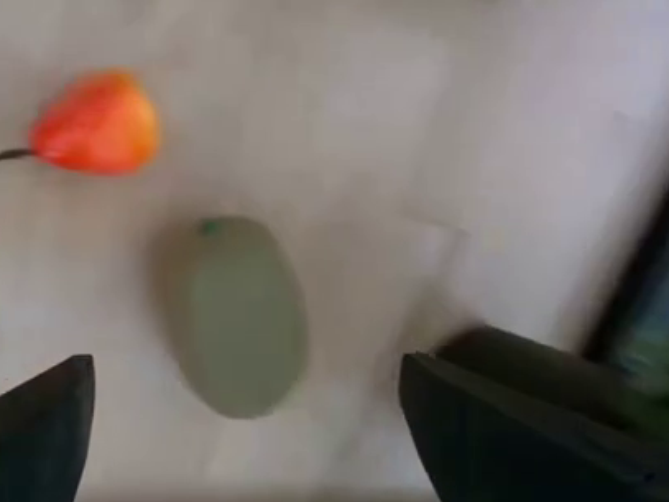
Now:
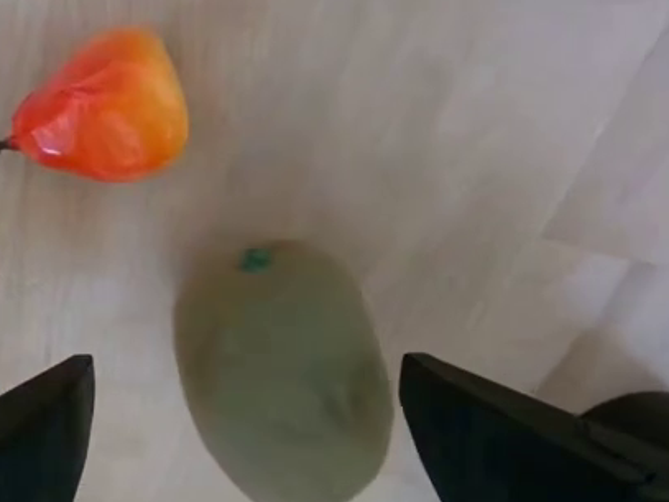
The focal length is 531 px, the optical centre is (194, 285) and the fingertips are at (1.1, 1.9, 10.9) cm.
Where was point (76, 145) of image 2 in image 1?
[83, 150]
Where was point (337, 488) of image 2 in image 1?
[276, 390]
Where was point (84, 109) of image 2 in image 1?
[89, 125]
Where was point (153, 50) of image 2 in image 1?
[134, 83]
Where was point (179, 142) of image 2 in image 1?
[154, 147]
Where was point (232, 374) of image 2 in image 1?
[201, 313]
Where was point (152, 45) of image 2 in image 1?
[132, 79]
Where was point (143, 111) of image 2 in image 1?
[129, 126]
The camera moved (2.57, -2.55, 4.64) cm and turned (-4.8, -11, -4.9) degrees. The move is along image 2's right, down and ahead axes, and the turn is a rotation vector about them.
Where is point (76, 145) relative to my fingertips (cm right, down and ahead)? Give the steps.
Same point in image 1: (83, 150)
Lens distortion: small
Corrected for the turn = (83, 150) rotated by (4.8, 11, 4.9) degrees = (199, 100)
Disparity in x = 199 − 76 = 123 px
Pixels from centre = 199 − 194 = 5 px
Depth = (focal length × move right − pixels from centre × move ahead) ÷ disparity = (531 × 2.57 − 5 × 4.64) ÷ 123 = (1364.67 − 23.2) ÷ 123 = 1341.47 ÷ 123 = 10.9 cm
Right of the camera = (x − centre x) × depth ÷ focal length = (76 − 194) × 10.9 ÷ 531 = -2.4 cm
Down from the camera = (y − centre y) × depth ÷ focal length = (145 − 285) × 10.9 ÷ 531 = -2.9 cm
From the fingertips = (right, down, depth) − fingertips = (-2.4, -2.9, 10.9) − (1.1, 1.9, 10.9) = (-3.5, -4.8, 0.0) cm
Between the fingers? no
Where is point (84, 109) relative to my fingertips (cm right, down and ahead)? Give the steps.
Same point in image 1: (89, 125)
Lens distortion: small
Corrected for the turn = (89, 125) rotated by (4.8, 11, 4.9) degrees = (207, 74)
Disparity in x = 207 − 84 = 123 px
Pixels from centre = 207 − 194 = 13 px
Depth = (focal length × move right − pixels from centre × move ahead) ÷ disparity = (531 × 2.57 − 13 × 4.64) ÷ 123 = (1364.67 − 60.32) ÷ 123 = 1304.35 ÷ 123 = 10.6 cm
Right of the camera = (x − centre x) × depth ÷ focal length = (84 − 194) × 10.6 ÷ 531 = -2.2 cm
Down from the camera = (y − centre y) × depth ÷ focal length = (109 − 285) × 10.6 ÷ 531 = -3.5 cm
From the fingertips = (right, down, depth) − fingertips = (-2.2, -3.5, 10.6) − (1.1, 1.9, 10.9) = (-3.3, -5.4, -0.3) cm
Between the fingers? no
